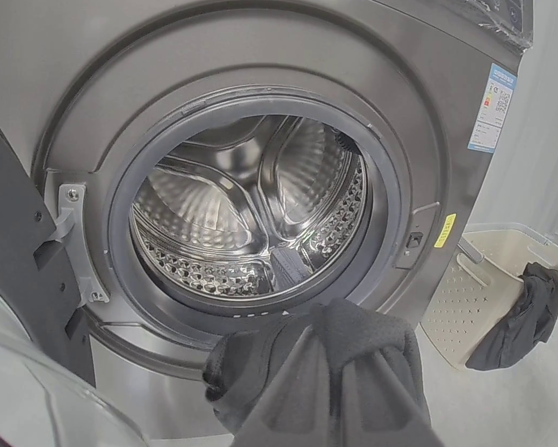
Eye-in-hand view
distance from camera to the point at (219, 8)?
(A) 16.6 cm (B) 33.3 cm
A
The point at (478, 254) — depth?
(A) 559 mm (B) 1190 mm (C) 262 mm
A
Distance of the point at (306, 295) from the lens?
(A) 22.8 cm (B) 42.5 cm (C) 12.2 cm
B
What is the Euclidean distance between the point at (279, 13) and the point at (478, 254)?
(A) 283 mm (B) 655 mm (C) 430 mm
B
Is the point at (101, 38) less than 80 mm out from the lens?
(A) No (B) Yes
A
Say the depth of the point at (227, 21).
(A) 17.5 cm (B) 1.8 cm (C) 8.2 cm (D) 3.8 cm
A
